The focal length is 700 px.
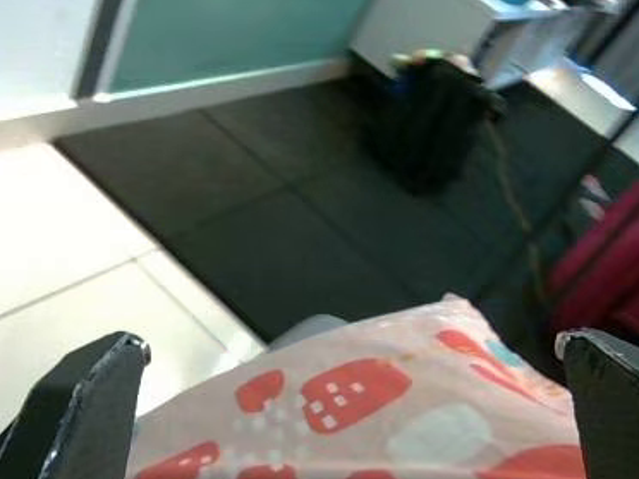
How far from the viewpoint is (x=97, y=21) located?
145.5cm

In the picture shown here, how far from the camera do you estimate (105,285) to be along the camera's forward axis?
131.8 cm

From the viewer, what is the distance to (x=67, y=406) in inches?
3.16

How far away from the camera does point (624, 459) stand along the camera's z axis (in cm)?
9.0
